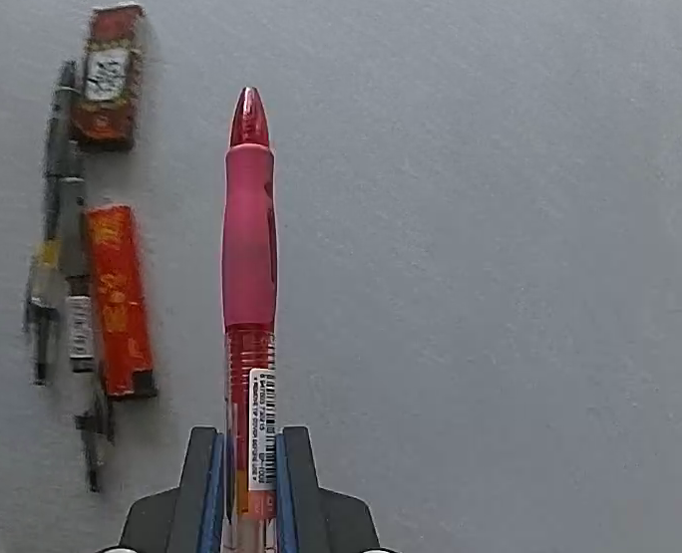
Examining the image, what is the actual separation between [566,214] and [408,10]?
4.32 inches

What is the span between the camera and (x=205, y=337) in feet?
0.777

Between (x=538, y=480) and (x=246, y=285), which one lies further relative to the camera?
(x=538, y=480)

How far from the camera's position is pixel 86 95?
236mm

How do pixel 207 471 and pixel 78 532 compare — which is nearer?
pixel 207 471

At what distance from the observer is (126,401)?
233mm

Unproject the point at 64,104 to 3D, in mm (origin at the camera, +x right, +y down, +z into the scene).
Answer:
(-116, -75, 236)

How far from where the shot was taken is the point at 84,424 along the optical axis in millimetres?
229

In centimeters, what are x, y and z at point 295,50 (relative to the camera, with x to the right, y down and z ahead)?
(-1.7, -9.6, 24.8)

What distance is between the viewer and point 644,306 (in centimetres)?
24.4

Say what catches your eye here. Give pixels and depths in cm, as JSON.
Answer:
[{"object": "dark pens", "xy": [48, 248], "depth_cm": 23.5}, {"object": "red pen", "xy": [246, 244], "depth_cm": 12.2}]

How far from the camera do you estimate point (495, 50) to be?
0.251 m

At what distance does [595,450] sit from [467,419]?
0.198 ft

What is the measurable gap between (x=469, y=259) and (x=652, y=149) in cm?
10.4

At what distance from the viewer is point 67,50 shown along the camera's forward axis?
24.7cm

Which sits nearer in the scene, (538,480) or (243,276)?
(243,276)

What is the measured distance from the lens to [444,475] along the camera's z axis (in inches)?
9.26

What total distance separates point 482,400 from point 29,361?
187mm
